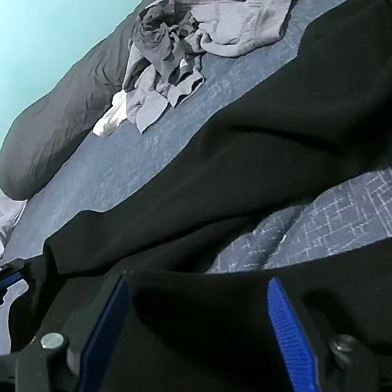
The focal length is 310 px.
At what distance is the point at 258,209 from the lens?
0.698ft

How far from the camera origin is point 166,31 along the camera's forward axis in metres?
0.618

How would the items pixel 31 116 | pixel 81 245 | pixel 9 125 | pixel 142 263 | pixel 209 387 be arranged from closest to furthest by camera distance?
pixel 209 387
pixel 142 263
pixel 81 245
pixel 31 116
pixel 9 125

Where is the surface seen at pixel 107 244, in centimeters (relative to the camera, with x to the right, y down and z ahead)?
(-9.0, 4.8, 30.3)

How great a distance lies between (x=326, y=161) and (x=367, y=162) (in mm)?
28

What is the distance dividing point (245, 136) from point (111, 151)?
44.3 centimetres

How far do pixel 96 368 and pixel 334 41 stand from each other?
214 mm

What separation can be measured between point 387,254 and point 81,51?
1.222m

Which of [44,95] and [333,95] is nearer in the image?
[333,95]

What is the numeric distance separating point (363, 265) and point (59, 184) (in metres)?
0.897

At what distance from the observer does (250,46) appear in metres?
0.412

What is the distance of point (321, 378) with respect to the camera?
0.063m

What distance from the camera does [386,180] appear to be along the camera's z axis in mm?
159

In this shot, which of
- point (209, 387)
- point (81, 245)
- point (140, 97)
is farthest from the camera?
point (140, 97)

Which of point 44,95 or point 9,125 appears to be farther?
point 9,125

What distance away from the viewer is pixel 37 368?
0.062 metres

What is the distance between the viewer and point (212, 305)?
0.456 feet

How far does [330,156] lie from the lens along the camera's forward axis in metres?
0.188

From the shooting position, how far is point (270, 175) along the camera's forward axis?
0.681 ft

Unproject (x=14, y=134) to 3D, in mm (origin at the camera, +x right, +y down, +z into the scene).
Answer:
(-711, -241, 1049)

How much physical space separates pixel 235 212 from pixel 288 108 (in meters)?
0.080

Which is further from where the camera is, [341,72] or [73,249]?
[73,249]

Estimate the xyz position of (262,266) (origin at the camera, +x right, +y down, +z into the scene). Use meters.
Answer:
(0.042, 0.045, 0.194)
